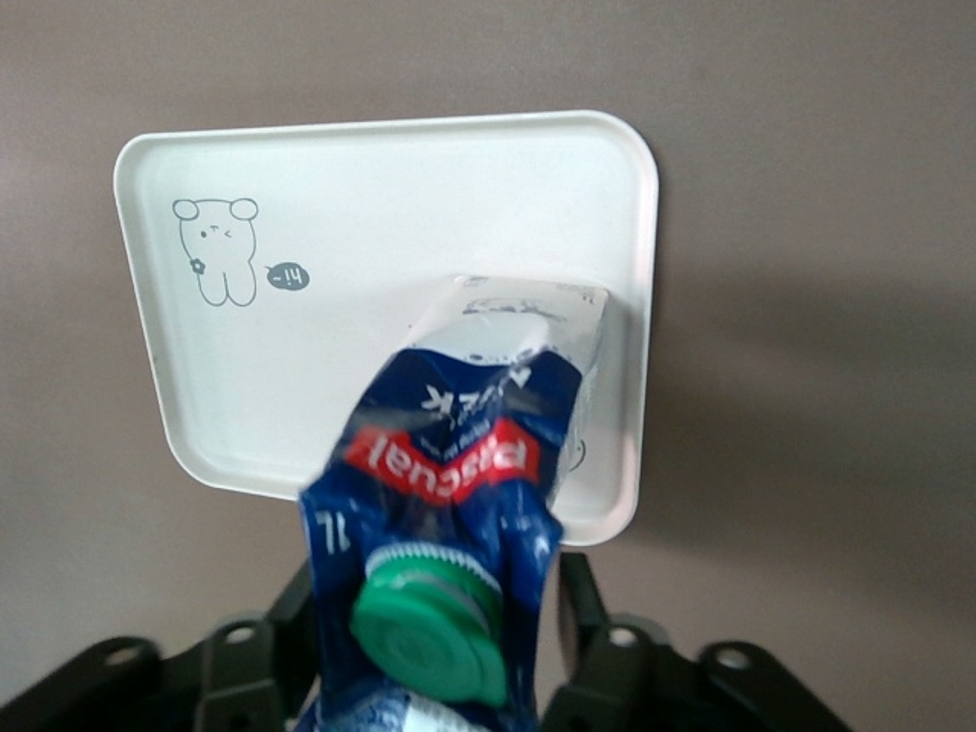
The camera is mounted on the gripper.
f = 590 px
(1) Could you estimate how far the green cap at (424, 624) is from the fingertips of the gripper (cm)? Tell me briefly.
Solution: The distance from the fingertips to the green cap at (424, 624) is 5.9 centimetres.
